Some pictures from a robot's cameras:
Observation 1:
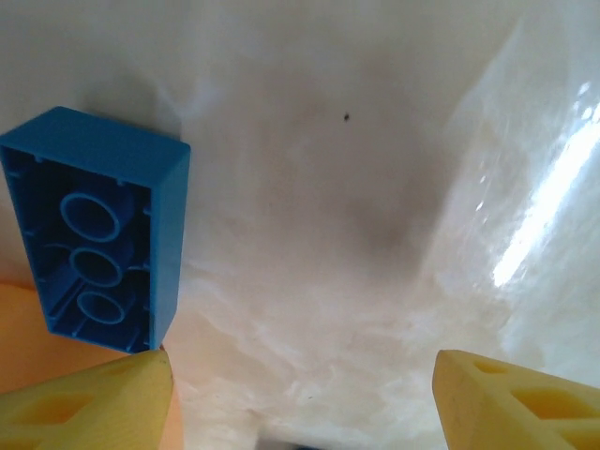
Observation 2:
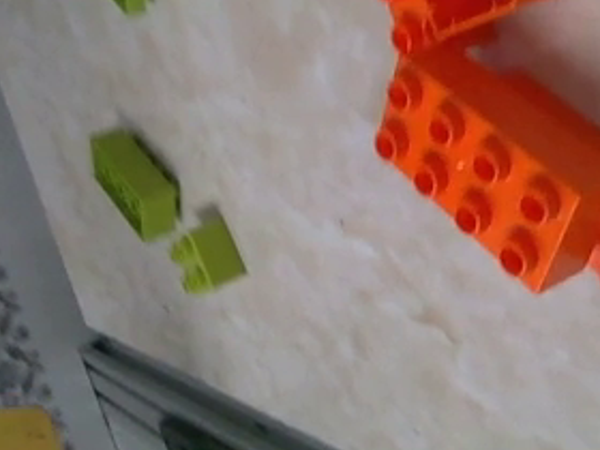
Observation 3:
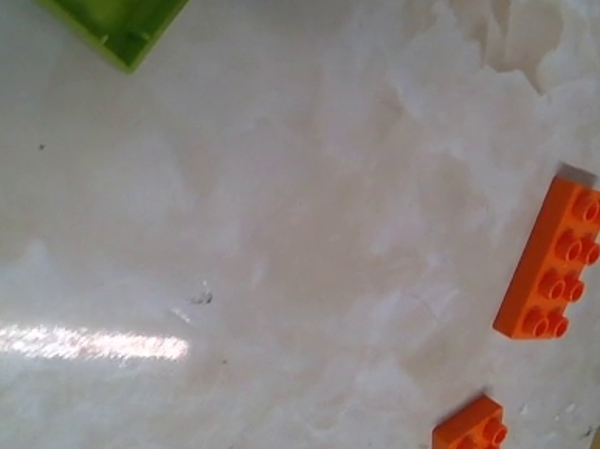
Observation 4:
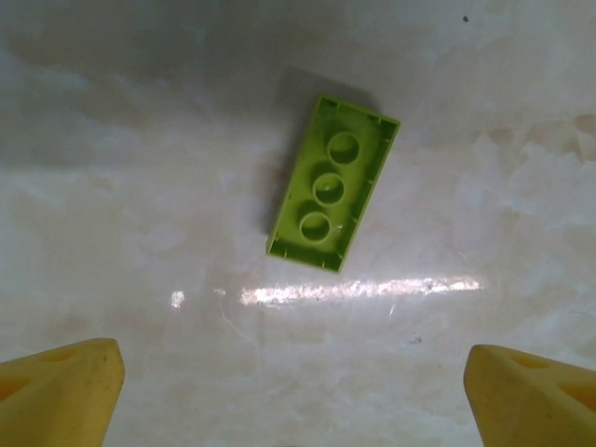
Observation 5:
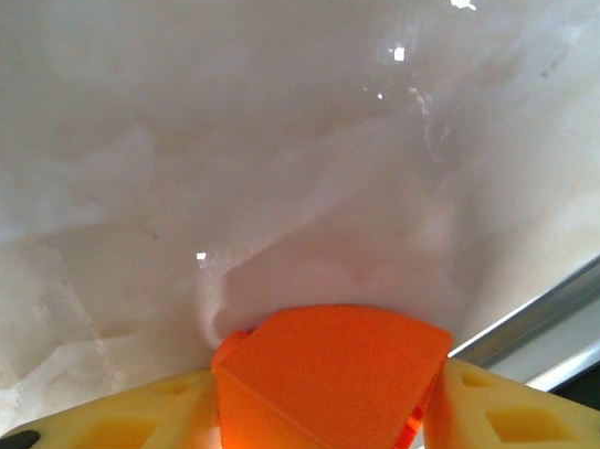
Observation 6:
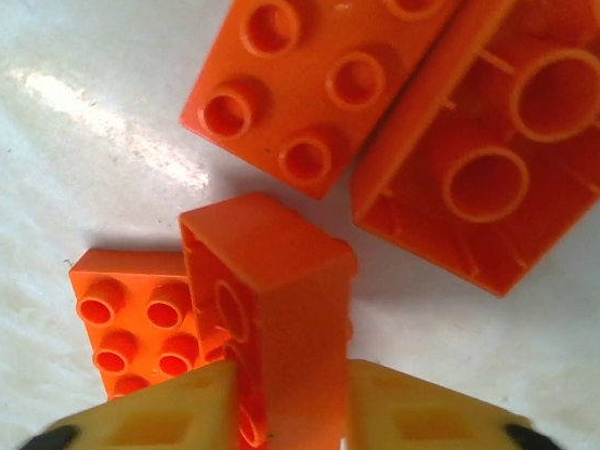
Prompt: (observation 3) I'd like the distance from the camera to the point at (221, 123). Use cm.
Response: about 14.1 centimetres

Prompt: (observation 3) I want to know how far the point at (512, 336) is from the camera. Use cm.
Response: about 23.7 centimetres

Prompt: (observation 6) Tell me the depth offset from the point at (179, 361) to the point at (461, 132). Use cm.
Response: about -3.5 centimetres

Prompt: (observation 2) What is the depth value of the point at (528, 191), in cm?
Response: about 18.5 centimetres

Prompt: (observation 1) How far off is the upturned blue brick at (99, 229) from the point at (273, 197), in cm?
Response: about 4.2 centimetres

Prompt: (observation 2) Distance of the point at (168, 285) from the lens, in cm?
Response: about 55.2 centimetres

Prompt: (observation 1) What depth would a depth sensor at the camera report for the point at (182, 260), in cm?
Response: about 11.6 centimetres

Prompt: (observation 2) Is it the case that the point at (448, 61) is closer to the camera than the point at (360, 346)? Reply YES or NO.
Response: YES

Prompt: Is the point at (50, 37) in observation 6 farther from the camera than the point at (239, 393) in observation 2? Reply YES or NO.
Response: NO

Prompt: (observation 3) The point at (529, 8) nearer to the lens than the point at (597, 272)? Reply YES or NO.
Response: YES

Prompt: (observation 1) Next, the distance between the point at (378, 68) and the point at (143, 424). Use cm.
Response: about 9.0 centimetres

